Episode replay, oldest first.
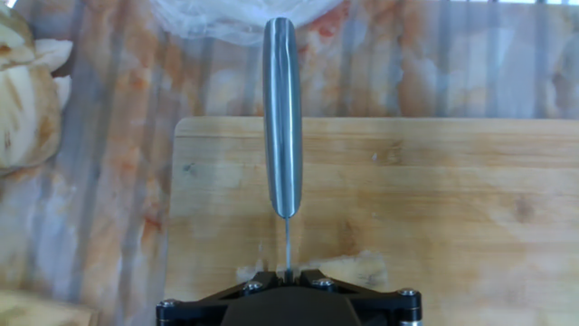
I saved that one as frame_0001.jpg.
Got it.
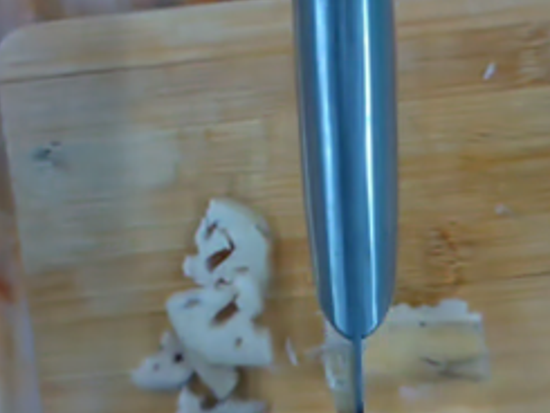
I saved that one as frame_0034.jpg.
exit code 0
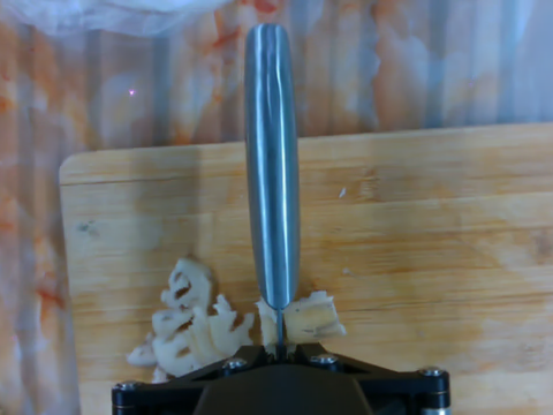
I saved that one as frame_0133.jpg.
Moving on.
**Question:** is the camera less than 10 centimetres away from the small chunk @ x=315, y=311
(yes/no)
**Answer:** no

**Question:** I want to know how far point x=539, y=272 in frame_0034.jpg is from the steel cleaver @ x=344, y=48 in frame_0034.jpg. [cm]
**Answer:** 19.1 centimetres

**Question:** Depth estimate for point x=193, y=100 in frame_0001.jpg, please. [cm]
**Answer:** 34.6 centimetres

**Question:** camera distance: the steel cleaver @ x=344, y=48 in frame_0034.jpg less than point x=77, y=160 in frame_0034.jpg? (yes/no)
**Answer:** yes

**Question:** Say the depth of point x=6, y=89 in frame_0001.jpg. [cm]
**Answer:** 30.2 centimetres

